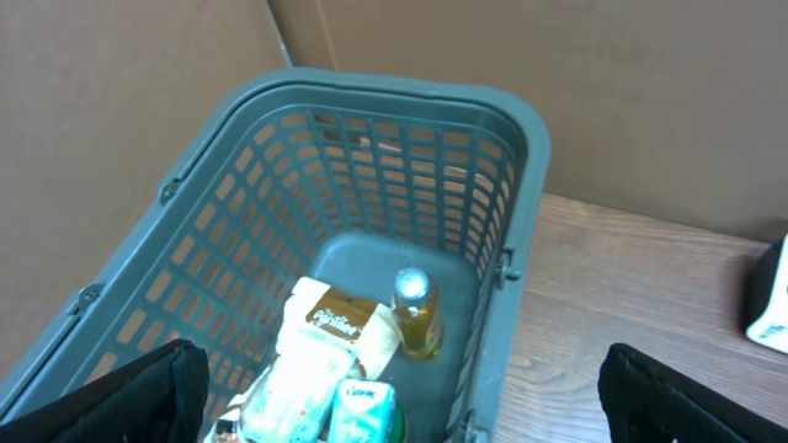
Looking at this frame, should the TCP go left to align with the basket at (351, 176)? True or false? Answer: True
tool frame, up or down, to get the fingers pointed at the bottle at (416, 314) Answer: down
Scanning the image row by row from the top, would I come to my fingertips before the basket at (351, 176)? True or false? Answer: False
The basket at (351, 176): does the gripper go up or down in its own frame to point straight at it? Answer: down
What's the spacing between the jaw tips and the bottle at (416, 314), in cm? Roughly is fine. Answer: 28
